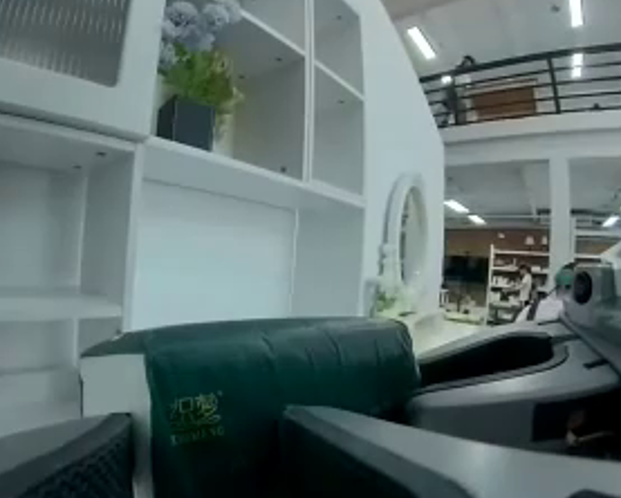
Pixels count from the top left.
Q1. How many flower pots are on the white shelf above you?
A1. There is one dark flower pot on the shelf.

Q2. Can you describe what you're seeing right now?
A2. I see a dark green package with gold lettering close up between dark gripper parts, with white shelving, a pot of flowers and an oval mirror behind it, and a large room with a railed upper level in the background.

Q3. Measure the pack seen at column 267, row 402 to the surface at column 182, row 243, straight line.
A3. 74.2 centimeters

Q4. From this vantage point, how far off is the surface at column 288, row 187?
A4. 74.8 centimeters

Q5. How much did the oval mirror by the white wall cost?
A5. Can't tell from the photo.

